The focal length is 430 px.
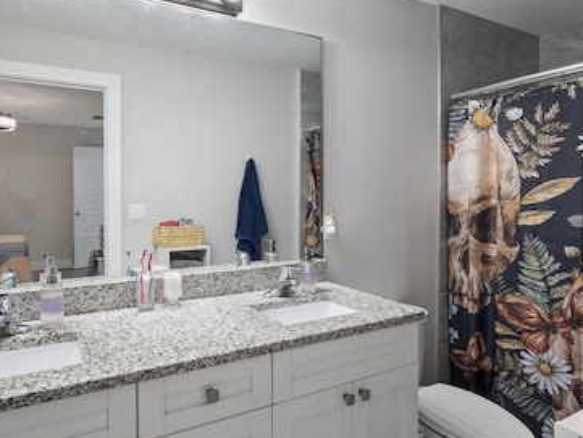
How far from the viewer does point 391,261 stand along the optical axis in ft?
7.63

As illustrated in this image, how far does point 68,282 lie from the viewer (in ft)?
4.76

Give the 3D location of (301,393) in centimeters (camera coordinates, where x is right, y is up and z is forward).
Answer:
(2, -53, 135)

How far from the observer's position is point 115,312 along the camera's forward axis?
58.5 inches

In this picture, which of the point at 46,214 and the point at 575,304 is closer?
the point at 46,214

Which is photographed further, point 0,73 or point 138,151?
point 138,151

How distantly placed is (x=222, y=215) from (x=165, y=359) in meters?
0.82

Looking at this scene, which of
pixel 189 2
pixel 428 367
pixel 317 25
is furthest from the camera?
pixel 428 367

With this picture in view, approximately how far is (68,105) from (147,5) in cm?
49

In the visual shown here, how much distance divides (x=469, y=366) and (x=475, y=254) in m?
0.59

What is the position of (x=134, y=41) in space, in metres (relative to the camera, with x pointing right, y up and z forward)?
(-0.61, 0.68, 1.55)

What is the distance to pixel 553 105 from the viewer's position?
6.73 ft

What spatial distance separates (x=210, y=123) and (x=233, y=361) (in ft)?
3.27

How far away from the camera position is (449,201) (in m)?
2.50

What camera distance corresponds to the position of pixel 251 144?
1885 mm

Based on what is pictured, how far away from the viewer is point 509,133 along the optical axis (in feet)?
7.26

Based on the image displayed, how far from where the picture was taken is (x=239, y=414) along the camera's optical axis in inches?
48.3

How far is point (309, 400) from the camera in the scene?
1.37m

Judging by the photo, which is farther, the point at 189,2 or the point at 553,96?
the point at 553,96

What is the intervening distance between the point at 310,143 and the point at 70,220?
1.11m

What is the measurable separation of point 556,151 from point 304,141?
1115 mm

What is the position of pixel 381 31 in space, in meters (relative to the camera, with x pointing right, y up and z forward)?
(0.45, 0.97, 2.22)

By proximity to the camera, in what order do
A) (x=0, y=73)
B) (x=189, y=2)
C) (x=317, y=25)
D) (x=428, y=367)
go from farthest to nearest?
(x=428, y=367), (x=317, y=25), (x=189, y=2), (x=0, y=73)
